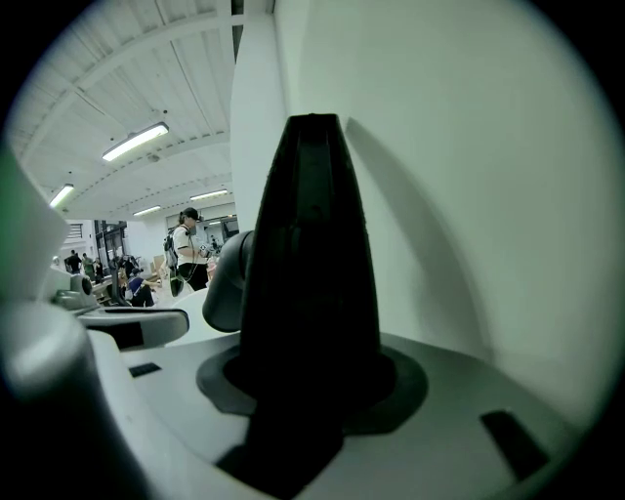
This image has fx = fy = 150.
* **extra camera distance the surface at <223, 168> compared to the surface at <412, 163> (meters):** 3.119
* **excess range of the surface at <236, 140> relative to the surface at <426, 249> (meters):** 0.317
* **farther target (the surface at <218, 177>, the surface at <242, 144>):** surface at <218, 177>
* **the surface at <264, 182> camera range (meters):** 0.432
